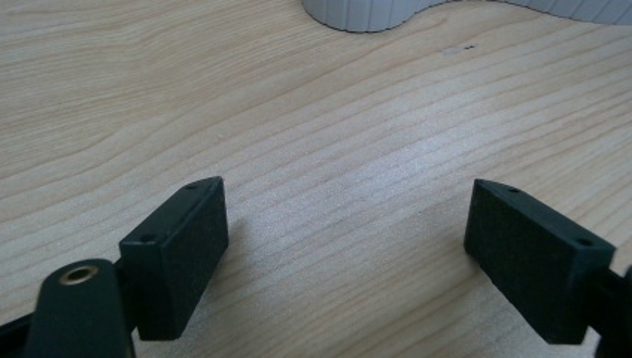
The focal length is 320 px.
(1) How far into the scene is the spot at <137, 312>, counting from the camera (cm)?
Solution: 6.0 cm
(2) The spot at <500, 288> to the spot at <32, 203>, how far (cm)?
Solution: 14.9 cm
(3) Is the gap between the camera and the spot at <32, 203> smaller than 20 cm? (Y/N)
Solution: Y
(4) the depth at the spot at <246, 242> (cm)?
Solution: 10.6 cm
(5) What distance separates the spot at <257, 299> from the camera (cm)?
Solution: 9.8 cm
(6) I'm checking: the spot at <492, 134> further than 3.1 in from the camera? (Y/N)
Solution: Y
